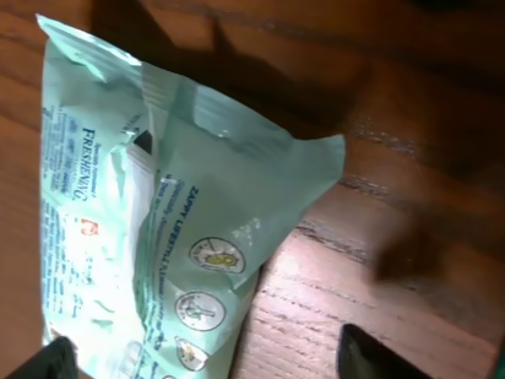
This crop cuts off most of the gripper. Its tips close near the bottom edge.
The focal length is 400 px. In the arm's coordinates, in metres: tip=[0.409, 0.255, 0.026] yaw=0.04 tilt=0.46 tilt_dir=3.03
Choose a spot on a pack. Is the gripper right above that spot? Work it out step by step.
Pack: at (166, 247)
Where the gripper would land: (212, 342)
Gap right in the image ≈ -0.009 m
Gap up in the image ≈ 0.027 m
Image right, in the arm's axes = (cos(yaw), sin(yaw)) = (cos(0.04), sin(0.04)) = (0.999, 0.040)
Image up, in the arm's axes = (-sin(yaw), cos(yaw)) = (-0.040, 0.999)
Move = gap right · image right + gap up · image up = -0.009 · (0.999, 0.040) + 0.027 · (-0.040, 0.999) = (-0.010, 0.027) m
Target = tip + move = (0.409, 0.255) + (-0.010, 0.027) = (0.399, 0.282) m
Length of the move = √((-0.010)² + 0.027²) = 0.029 m
Lined up (within 0.02 m)? 0.029 ≥ 0.02, so no
